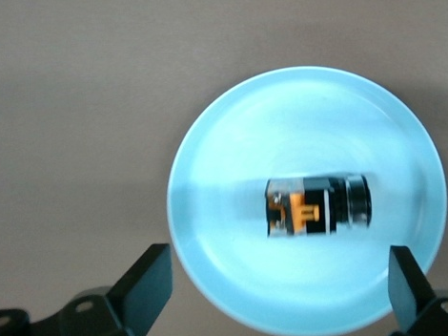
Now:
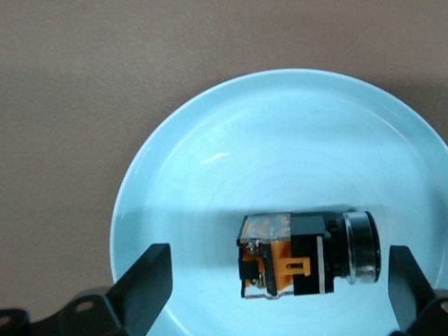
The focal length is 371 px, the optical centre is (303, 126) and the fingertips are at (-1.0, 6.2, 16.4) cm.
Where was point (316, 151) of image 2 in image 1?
[324, 130]
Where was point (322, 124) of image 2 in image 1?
[329, 109]
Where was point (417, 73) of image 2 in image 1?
[402, 70]
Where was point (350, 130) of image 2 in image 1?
[350, 114]
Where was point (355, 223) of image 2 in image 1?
[352, 184]
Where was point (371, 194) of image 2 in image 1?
[365, 163]
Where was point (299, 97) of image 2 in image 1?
[311, 88]
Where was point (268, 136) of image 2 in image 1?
[286, 118]
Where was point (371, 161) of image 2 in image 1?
[366, 138]
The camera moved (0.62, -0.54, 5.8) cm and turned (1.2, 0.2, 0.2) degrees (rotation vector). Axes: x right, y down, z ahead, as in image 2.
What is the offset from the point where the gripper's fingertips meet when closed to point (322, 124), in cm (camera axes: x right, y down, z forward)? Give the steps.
In image 1: (329, 109)
Lens distortion: small
With the camera's turn undone = (329, 109) rotated by (-1.2, -0.2, -0.2) degrees = (328, 117)
Disparity in y = 117 - 124 = -7 px, too small to triangulate
Depth by eye: about 19.0 cm
Right of the camera = (x - centre x) * depth / focal length = (322 - 303) * 19.0 / 371 = 1.0 cm
Down from the camera = (y - centre y) * depth / focal length = (124 - 126) * 19.0 / 371 = -0.1 cm
From the fingertips = (right, down, depth) - fingertips = (1.0, -0.1, 19.0) - (-1.0, 6.2, 16.4) = (2.0, -6.3, 2.6) cm
Between the fingers? no
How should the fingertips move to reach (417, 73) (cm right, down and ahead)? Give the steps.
In image 1: (402, 70)
Lens distortion: small
With the camera's turn undone = (402, 70) rotated by (-1.2, -0.2, -0.2) degrees = (400, 78)
Disparity in x = 400 - 417 = -17 px
Pixels from centre = 400 - 303 = 97 px
Depth = (focal length * move right - pixels from centre * move ahead) / disparity = (371 * 0.62 - 97 * 5.8) / (-17) = (230.02 - 562.6) / (-17) = -332.58 / (-17) = 19.6 cm
Right of the camera = (x - centre x) * depth / focal length = (417 - 303) * 19.6 / 371 = 6.0 cm
Down from the camera = (y - centre y) * depth / focal length = (73 - 126) * 19.6 / 371 = -2.8 cm
From the fingertips = (right, down, depth) - fingertips = (6.0, -2.8, 19.6) - (-1.0, 6.2, 16.4) = (7.0, -9.0, 3.2) cm
Between the fingers? no
